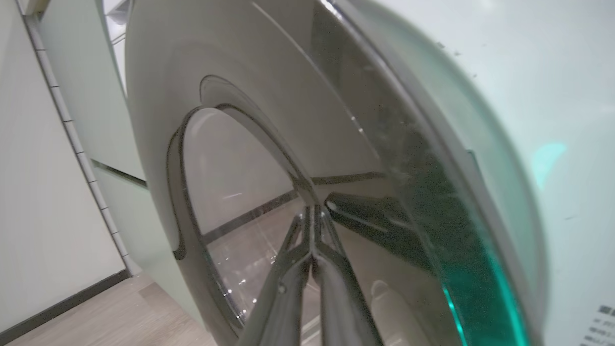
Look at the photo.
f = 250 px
Measured in 3D, the distance from the spot at pixel x=462, y=8 to the spot at pixel x=102, y=241 is 1.263 m.
Between the spot at pixel x=462, y=8 and the spot at pixel x=52, y=127, the lens is nearest to the spot at pixel x=462, y=8.
Measured point to point, the spot at pixel x=82, y=60 and the spot at pixel x=537, y=251 are 0.753 m apart.
Taking depth into account, the spot at pixel x=39, y=257 and the spot at pixel x=52, y=127 are 0.447 m apart.
Looking at the spot at pixel x=548, y=291 and the spot at pixel x=82, y=60, the camera sits closer to the spot at pixel x=548, y=291.
When the spot at pixel x=537, y=251 and the spot at pixel x=39, y=257 are compared by camera distance, the farther is the spot at pixel x=39, y=257.
The distance from the camera to the spot at pixel x=102, y=241 is 0.950 m.
